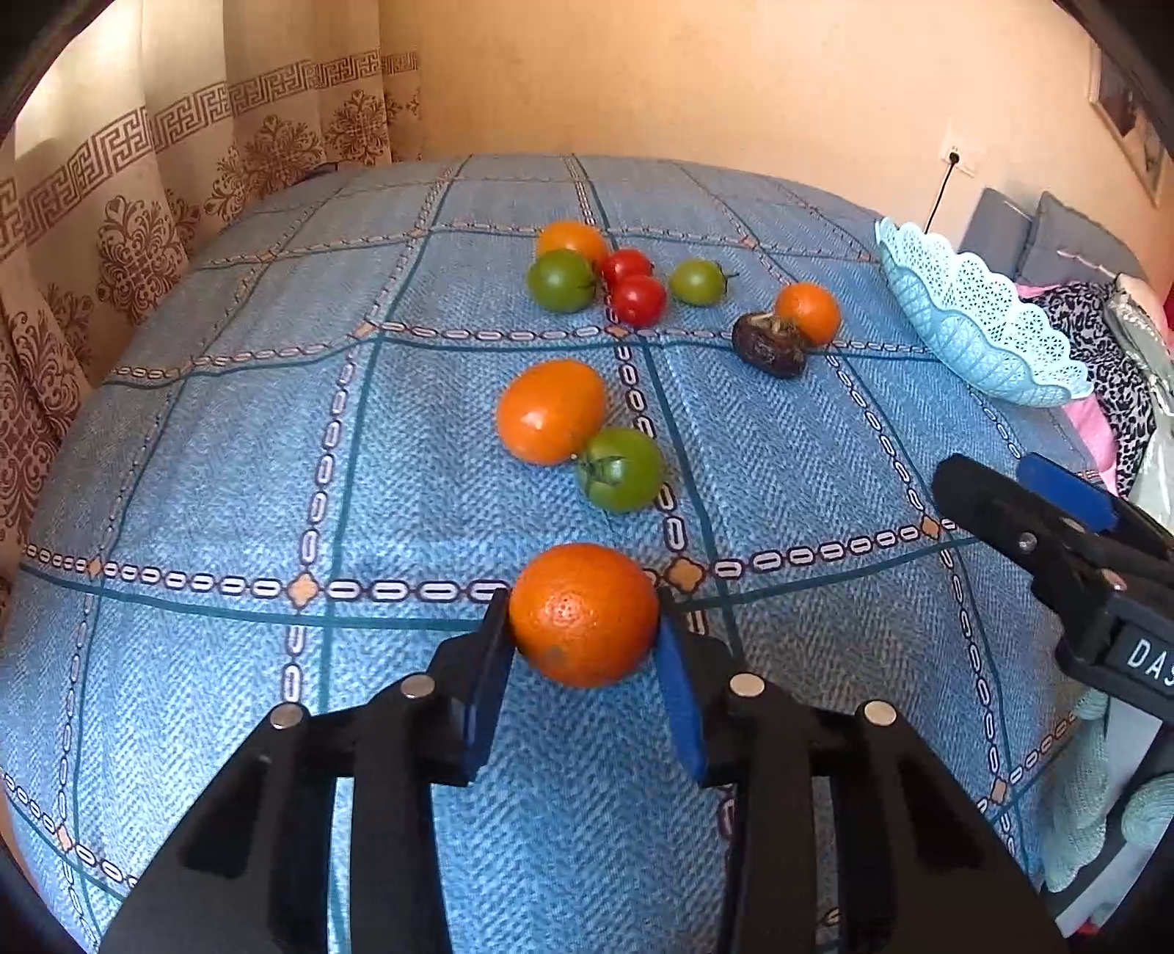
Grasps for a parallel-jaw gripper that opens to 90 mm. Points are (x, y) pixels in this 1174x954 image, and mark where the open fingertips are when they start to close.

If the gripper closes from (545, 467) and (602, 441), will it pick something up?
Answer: No

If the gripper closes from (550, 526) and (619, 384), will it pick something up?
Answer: Yes

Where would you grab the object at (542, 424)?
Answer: [[497, 491], [640, 422]]

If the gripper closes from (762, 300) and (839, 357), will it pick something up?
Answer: Yes

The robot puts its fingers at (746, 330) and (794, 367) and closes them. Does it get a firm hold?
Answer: No

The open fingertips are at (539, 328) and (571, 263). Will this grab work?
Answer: No

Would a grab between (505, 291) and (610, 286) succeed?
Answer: Yes

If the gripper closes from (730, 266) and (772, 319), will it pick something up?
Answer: No

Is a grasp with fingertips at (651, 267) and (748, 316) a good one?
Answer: Yes

